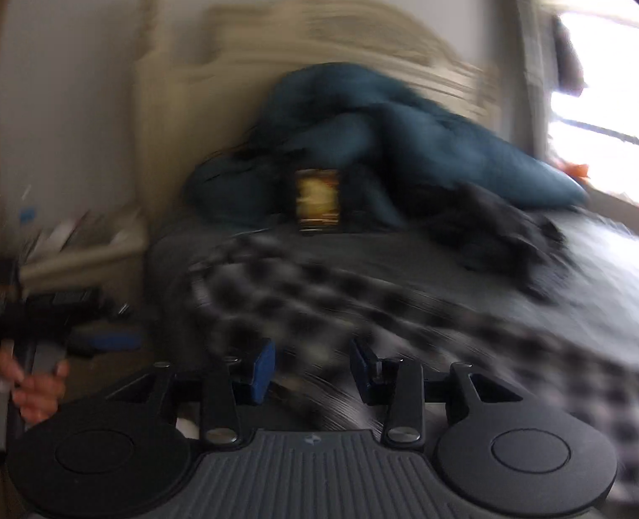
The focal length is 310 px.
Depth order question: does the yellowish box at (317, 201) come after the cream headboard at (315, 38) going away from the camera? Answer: no
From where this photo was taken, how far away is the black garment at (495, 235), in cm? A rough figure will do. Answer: Its depth is about 52 cm.
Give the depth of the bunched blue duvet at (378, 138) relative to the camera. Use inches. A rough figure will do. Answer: 30 in or so.
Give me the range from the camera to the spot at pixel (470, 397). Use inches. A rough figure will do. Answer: I'd say 3 in.
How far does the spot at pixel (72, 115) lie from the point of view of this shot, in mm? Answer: Its depth is about 682 mm.
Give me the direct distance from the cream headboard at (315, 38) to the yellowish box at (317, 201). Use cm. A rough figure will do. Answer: I'd say 77 cm.
